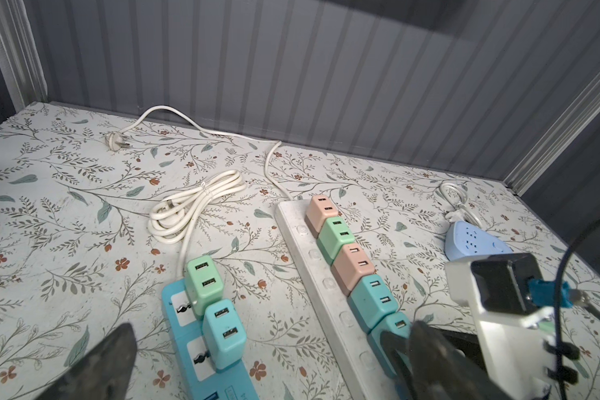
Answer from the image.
Would a ruler show the blue socket block at <372, 302> as wider than 7 centimetres? Reply YES or NO.
NO
For my lab report, what is the width of the free pink socket at <350, 267> (cm)? No need to be exact. Number only.
5
depth from camera for the plug at <223, 328>
(Unit: cm) No need to be exact. Number only.
23
Which sits closer to the camera, the free pink socket at <350, 267> or the blue power strip at <223, 396>, in this frame?
blue power strip
